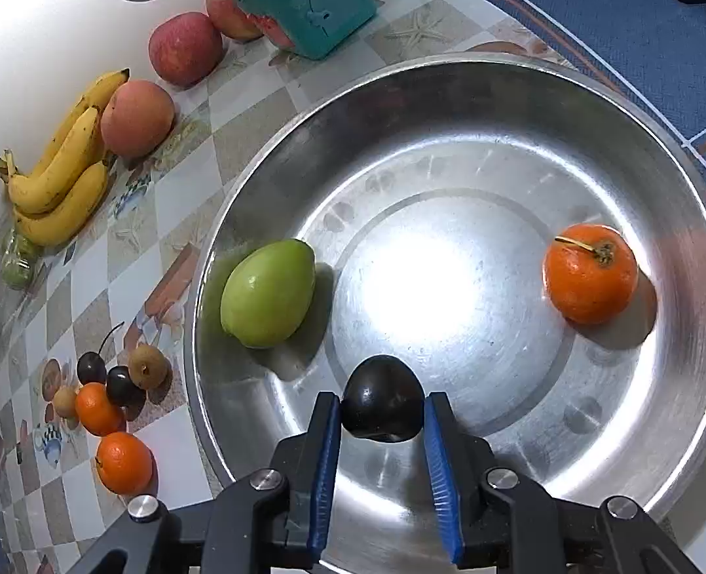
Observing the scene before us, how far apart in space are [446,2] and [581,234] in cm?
21.8

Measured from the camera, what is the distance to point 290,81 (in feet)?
0.879

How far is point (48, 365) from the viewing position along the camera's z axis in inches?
12.39

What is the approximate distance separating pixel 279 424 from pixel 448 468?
117 mm

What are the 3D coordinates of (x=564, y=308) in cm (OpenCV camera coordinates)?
(7.6, 0.7, 13.0)

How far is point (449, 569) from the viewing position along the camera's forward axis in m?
0.114

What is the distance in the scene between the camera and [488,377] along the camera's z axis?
0.152 m

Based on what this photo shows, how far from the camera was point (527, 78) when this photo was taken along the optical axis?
6.10 inches

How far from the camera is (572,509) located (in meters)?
0.065

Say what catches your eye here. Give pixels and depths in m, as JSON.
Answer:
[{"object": "large steel bowl", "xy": [701, 218], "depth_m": 0.103}, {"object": "orange", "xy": [591, 274], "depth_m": 0.118}, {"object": "green fruit", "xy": [268, 291], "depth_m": 0.172}, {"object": "dark plum", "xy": [383, 400], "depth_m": 0.118}, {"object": "blue cloth", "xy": [674, 48], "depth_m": 0.151}]

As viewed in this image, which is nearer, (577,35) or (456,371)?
(456,371)

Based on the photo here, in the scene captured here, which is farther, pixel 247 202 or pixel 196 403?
pixel 247 202

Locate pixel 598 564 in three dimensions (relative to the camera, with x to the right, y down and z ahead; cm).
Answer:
(4.5, 5.1, 5.1)

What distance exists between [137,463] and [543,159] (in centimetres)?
27.6

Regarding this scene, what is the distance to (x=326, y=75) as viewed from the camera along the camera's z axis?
25.4cm

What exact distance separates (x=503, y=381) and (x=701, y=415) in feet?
0.264

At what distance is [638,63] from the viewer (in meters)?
0.159

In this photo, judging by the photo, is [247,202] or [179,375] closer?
[247,202]
